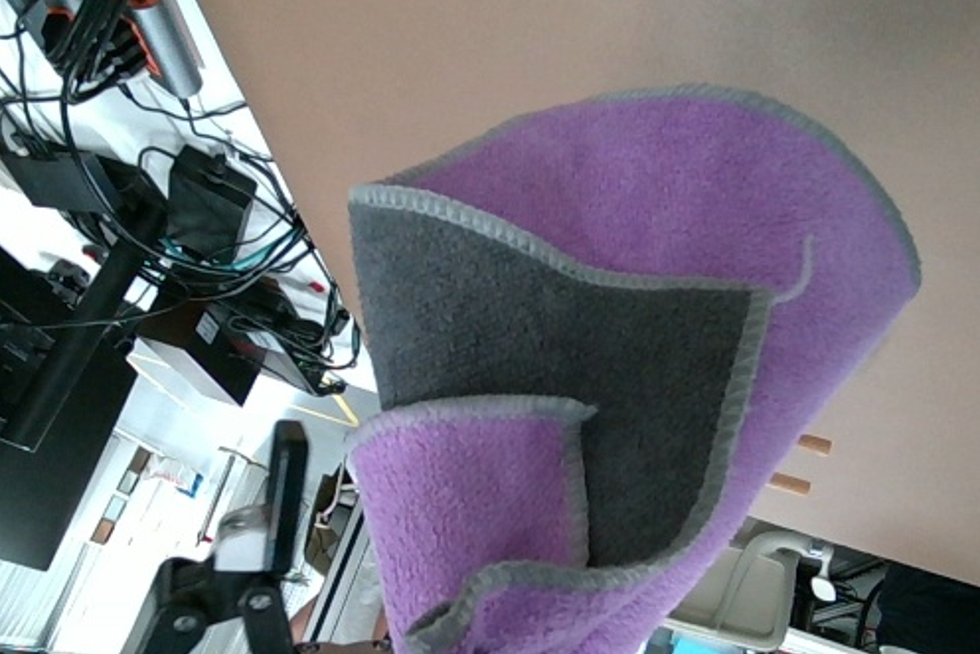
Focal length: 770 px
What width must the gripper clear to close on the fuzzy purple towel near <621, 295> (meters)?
I'd estimate 0.112m.
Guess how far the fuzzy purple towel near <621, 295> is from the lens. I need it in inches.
Depth: 6.6in.
